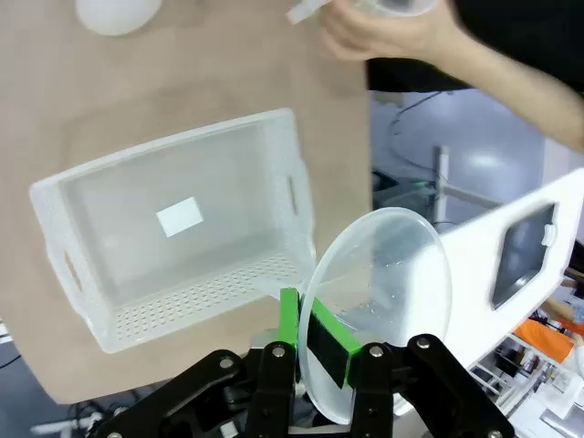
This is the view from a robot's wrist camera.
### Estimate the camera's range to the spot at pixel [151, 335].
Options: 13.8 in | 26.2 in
13.8 in

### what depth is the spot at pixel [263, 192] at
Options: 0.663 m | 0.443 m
0.443 m

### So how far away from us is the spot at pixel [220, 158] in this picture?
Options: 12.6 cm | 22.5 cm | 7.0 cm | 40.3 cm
40.3 cm

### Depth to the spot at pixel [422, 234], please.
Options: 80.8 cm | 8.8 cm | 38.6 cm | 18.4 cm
18.4 cm

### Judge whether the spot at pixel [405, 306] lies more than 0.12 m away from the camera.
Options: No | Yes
Yes

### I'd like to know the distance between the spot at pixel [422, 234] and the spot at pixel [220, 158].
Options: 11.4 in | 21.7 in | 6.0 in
11.4 in

